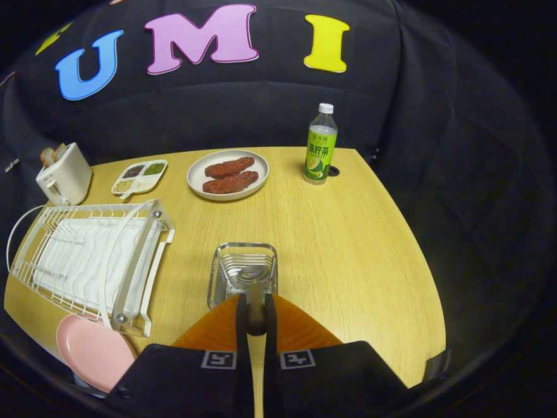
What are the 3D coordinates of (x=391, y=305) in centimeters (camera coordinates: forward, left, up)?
(26.1, -18.6, -17.3)

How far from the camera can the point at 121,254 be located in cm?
29.2

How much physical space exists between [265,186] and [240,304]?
36.9 centimetres

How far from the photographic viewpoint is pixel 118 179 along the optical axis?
45.5 centimetres

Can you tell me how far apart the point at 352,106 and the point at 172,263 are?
2.628 ft

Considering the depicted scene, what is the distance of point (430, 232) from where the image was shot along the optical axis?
68.7cm

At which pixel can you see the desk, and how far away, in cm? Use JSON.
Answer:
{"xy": [354, 263], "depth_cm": 32.5}

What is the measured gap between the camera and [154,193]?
0.440 meters

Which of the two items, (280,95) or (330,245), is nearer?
(330,245)

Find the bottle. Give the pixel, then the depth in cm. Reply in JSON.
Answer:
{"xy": [320, 144], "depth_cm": 40.7}

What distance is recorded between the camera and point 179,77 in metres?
0.457

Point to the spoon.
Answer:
[251, 273]

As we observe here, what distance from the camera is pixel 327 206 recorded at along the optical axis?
426 millimetres

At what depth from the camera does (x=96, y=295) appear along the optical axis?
0.221 meters

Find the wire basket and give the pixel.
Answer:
(244, 246)

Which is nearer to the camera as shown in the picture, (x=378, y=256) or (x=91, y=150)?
(x=378, y=256)

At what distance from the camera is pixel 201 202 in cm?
42.0

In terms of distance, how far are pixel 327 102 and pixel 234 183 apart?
19.52 inches

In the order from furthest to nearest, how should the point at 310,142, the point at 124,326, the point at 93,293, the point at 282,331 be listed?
the point at 310,142 → the point at 93,293 → the point at 124,326 → the point at 282,331

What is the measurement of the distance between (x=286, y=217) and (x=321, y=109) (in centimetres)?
25.9

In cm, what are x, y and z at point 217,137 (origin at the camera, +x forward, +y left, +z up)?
(65.0, 20.3, 28.3)
